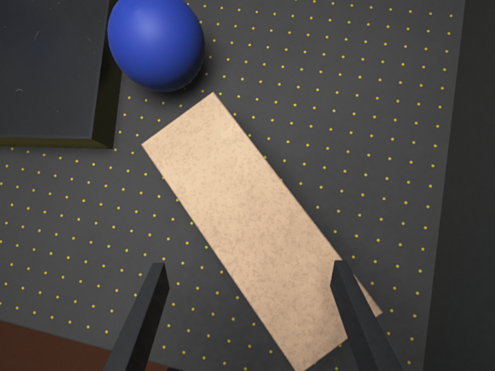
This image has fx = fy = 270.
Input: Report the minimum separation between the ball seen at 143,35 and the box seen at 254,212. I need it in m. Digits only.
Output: 0.031
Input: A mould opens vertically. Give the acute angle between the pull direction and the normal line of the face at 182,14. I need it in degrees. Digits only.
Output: 50
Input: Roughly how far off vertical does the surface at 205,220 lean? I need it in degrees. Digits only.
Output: 90
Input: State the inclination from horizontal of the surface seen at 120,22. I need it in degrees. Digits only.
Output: 23
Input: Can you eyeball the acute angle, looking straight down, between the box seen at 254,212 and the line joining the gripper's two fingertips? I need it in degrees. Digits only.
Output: 55
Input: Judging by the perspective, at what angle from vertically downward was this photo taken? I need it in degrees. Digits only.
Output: 9
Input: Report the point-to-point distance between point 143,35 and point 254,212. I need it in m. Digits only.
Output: 0.128
